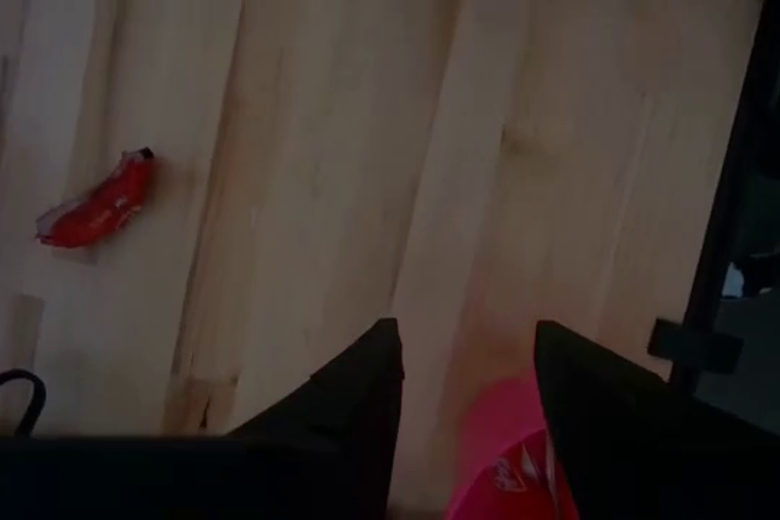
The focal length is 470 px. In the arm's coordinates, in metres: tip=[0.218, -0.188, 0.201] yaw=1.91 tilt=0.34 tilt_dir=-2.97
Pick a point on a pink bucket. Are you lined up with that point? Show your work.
Pink bucket: pixel (503, 491)
Spot straight below the gripper: (428, 287)
Error right in the image ≈ 0.050 m
Error up in the image ≈ -0.137 m
Image right, in the arm's axes = (cos(yaw), sin(yaw)) = (cos(1.91), sin(1.91)) = (-0.333, 0.943)
Image up, in the arm's axes = (-sin(yaw), cos(yaw)) = (-0.943, -0.333)
Move = error right * image right + error up * image up = 0.050 * (-0.333, 0.943) + (-0.137) * (-0.943, -0.333) = (0.113, 0.093) m
Target = tip + move = (0.218, -0.188) + (0.113, 0.093) = (0.331, -0.095) m
Distance to move = sqrt(0.113^2 + 0.093^2) = 0.146 m
Lined up (within 0.02 m)? 0.146 >= 0.02, so no
